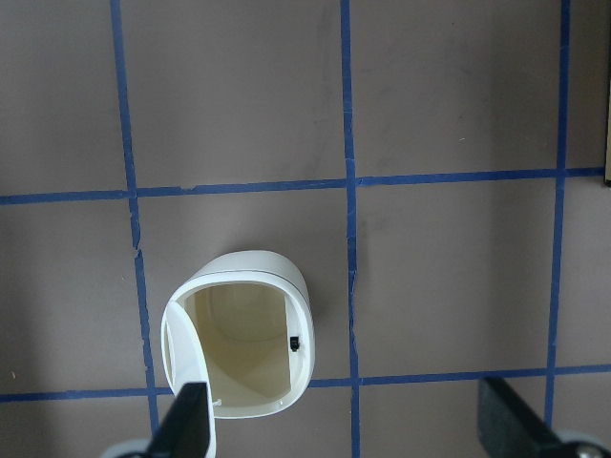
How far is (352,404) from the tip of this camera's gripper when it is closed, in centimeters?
40.9

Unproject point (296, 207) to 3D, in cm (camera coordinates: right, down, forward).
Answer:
(-1.7, -2.1, 49.5)

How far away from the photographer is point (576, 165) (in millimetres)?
492

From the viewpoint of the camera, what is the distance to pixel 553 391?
1.764 feet

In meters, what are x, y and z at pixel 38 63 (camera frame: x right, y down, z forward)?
(-0.287, -0.171, 0.462)

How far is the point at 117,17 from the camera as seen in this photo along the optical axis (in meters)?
0.457

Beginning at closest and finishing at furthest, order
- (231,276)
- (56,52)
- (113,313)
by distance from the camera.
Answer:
1. (231,276)
2. (56,52)
3. (113,313)

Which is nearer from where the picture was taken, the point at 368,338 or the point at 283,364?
the point at 283,364

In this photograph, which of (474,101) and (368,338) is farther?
(368,338)

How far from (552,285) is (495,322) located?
0.078 m

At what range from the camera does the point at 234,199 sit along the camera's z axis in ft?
1.614

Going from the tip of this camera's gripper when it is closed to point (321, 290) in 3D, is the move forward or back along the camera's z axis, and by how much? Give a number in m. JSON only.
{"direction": "forward", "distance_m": 0.352}

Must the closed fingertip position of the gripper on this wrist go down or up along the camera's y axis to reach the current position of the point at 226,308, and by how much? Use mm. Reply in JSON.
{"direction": "down", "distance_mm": 35}

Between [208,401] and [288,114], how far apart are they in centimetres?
37.8

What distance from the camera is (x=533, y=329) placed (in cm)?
52.4

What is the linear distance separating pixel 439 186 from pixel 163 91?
31.8 cm

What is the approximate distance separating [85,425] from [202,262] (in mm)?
254

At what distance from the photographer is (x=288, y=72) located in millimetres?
469

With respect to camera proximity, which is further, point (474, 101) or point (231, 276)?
point (474, 101)

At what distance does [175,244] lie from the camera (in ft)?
1.638

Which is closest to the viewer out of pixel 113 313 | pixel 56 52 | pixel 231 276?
pixel 231 276

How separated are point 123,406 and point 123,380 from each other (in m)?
0.035

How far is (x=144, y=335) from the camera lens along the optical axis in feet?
1.697

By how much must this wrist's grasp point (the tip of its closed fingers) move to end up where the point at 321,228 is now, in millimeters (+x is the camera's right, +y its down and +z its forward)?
(0, -57, 340)

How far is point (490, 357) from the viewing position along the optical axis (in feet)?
1.735

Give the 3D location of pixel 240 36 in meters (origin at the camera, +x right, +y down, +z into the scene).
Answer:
(-0.075, -0.199, 0.462)

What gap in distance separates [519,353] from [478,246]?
5.66 inches
